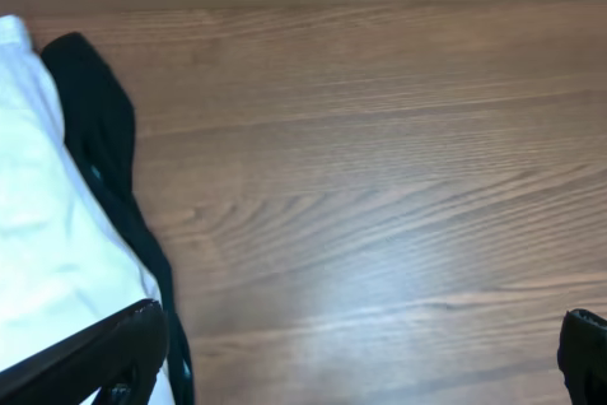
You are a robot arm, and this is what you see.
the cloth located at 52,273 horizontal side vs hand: left
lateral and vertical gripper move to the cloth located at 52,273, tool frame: left by 24.5 cm; down by 13.6 cm
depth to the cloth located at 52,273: 32.0 cm
